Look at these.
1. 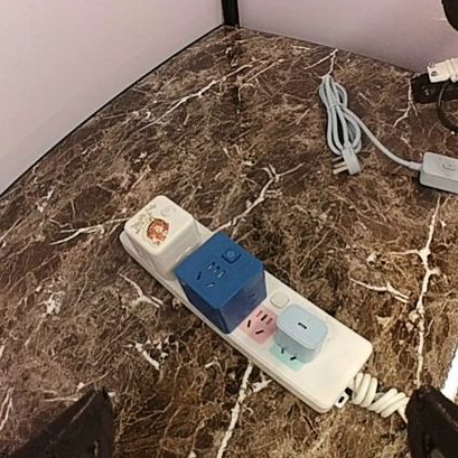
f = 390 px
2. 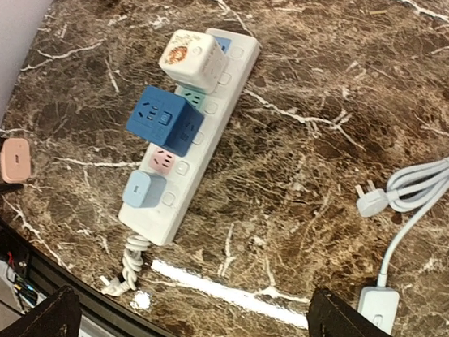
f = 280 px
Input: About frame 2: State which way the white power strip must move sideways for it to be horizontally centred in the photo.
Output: Right.
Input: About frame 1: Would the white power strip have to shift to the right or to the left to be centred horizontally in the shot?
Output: Left.
